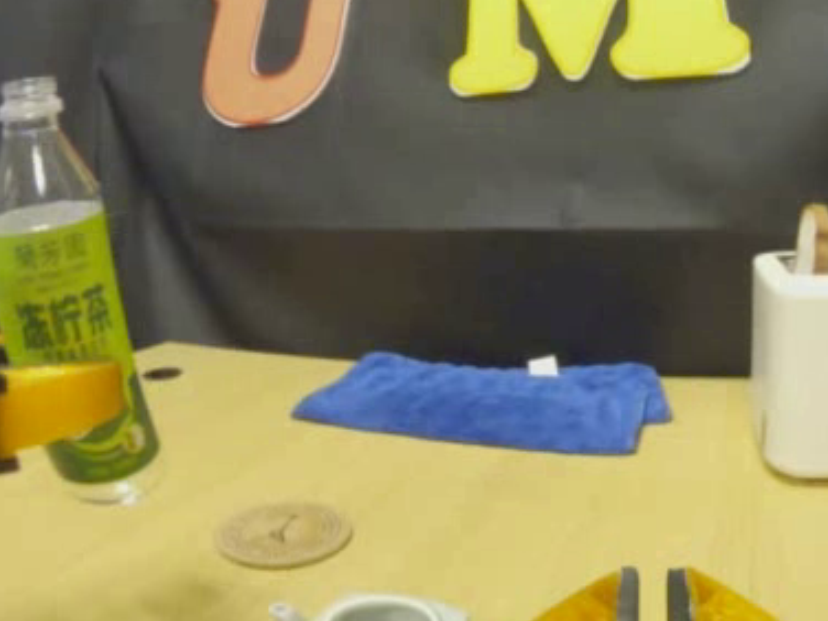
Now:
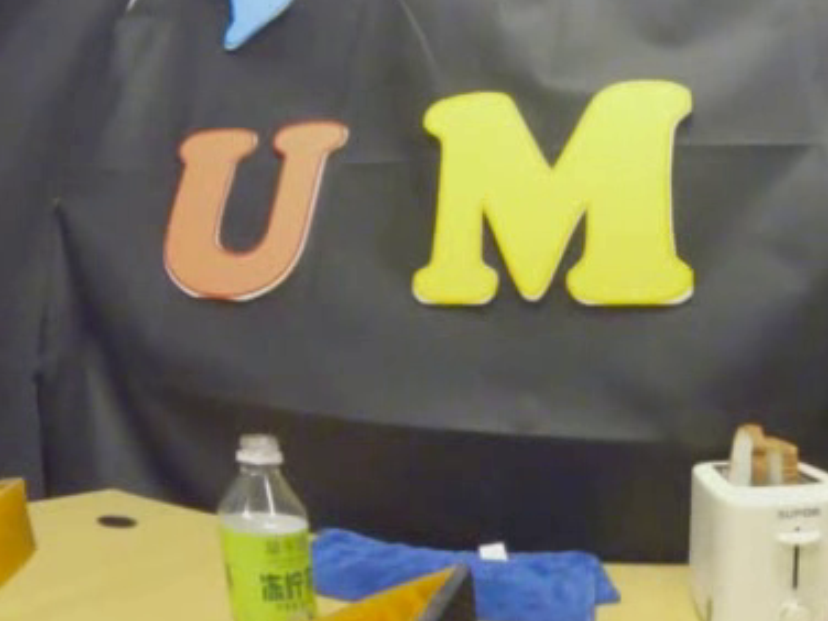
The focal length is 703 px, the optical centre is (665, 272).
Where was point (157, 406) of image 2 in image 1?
[206, 244]
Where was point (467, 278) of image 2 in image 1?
[506, 64]
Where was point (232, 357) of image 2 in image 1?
[272, 182]
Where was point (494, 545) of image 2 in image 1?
[544, 358]
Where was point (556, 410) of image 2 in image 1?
[605, 204]
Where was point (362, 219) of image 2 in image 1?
[394, 21]
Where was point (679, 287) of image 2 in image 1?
[734, 54]
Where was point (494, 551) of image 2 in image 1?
[543, 366]
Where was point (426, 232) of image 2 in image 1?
[460, 23]
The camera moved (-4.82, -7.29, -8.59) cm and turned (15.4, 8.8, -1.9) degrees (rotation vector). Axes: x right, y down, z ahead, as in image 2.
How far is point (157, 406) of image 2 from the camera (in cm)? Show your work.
Match in image 1: (206, 244)
Lens distortion: too large to triangulate
Estimated depth ~ 85.5 cm
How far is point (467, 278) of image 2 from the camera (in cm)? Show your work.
Match in image 1: (506, 64)
Lens distortion: too large to triangulate
Estimated depth ~ 85.9 cm
